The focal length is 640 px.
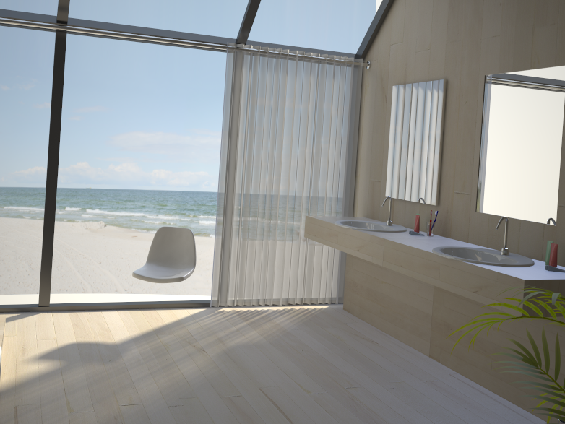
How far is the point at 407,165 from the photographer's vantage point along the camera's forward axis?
477 centimetres

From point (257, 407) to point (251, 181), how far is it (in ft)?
7.01

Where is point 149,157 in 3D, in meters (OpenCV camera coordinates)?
(-3.12, -1.27, 14.89)

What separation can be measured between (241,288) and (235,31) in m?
11.0

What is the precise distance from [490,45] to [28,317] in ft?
11.9

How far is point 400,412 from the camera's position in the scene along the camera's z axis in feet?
11.1

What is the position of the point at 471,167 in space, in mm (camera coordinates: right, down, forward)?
(1213, -286, 4145)

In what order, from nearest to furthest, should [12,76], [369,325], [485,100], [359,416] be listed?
[359,416], [485,100], [369,325], [12,76]

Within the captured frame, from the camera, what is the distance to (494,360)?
376 centimetres

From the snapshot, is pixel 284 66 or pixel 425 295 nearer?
pixel 425 295

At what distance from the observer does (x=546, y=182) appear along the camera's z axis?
3572 millimetres

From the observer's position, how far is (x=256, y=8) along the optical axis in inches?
188

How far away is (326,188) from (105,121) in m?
10.4

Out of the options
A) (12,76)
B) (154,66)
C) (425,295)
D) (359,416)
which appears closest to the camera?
(359,416)

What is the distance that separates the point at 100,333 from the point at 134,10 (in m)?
11.7

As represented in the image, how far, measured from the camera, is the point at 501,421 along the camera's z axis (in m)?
3.37

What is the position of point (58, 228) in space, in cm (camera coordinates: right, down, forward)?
(-509, 38, 1448)

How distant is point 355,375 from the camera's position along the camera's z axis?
3.87m

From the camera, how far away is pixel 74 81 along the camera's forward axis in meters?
14.2

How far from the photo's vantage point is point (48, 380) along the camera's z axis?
3429mm

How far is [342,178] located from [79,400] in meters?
2.92

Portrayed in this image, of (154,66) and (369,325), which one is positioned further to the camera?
(154,66)

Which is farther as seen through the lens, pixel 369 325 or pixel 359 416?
pixel 369 325
